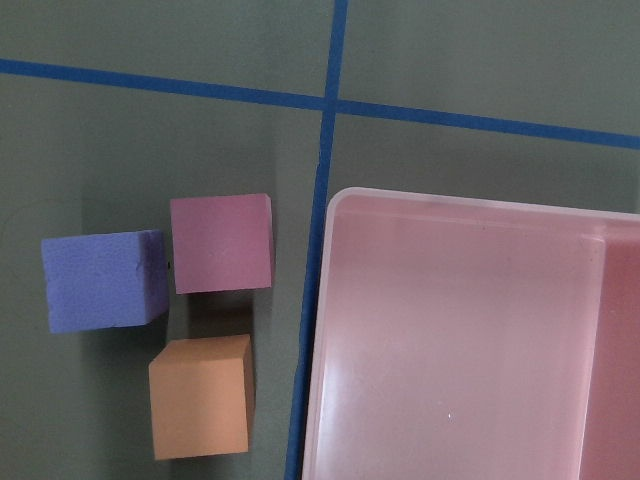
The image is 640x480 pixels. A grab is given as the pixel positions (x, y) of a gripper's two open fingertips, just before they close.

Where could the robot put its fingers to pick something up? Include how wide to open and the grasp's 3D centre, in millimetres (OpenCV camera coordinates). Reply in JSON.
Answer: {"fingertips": [[167, 245], [286, 238]], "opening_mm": 81, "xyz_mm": [-63, 2, 319]}

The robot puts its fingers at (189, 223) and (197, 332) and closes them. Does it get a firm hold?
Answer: No

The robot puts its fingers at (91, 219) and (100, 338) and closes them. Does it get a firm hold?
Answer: Yes

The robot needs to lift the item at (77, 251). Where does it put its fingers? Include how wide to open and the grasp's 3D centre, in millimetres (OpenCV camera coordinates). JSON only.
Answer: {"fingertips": [[116, 336], [118, 217]], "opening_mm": 81, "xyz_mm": [-136, 25, 314]}

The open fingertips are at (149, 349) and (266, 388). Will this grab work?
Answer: Yes

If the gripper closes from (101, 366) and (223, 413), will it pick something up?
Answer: No

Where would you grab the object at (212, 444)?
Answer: [[146, 395], [265, 386]]

